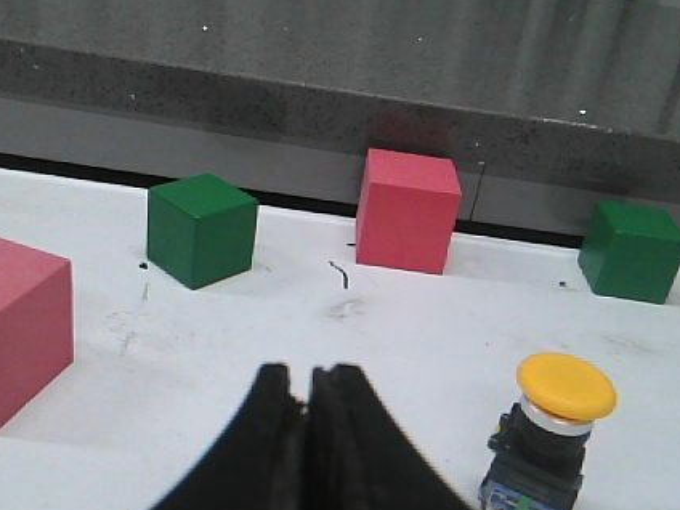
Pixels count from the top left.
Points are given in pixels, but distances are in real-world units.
Could you work out the distance between the spot at pixel (151, 82) and the spot at pixel (0, 275)? No need to be exact.
The distance is about 24 centimetres.
Looking at this photo, what's the depth of the spot at pixel (151, 82)? No need to be exact.
Roughly 54 centimetres from the viewpoint.
Which sits in front relative to the camera, the spot at pixel (313, 467) or the spot at pixel (210, 425)?
It's the spot at pixel (313, 467).
As seen in the photo, which lies farther from the camera: the spot at pixel (643, 119) or the spot at pixel (0, 275)?
The spot at pixel (643, 119), by depth.
Depth reading at the spot at pixel (619, 246)? No need to be exact.
About 52 centimetres from the camera.
For this image, determine the depth of the spot at pixel (448, 437). No need to be exact.
I'd estimate 39 centimetres.
